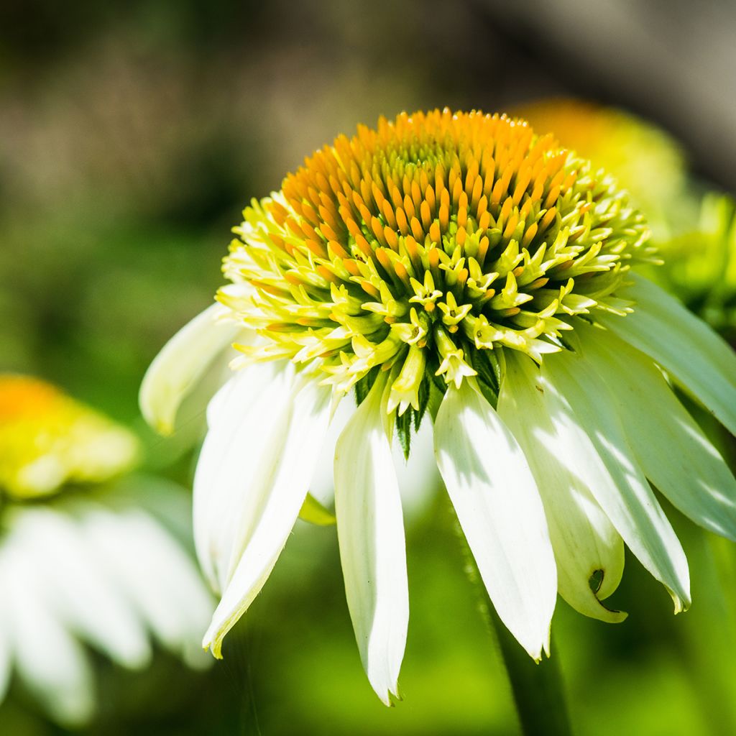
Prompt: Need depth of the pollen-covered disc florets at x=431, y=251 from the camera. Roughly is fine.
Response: ~12 centimetres

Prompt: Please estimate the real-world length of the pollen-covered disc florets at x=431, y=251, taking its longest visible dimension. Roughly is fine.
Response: ~4 centimetres

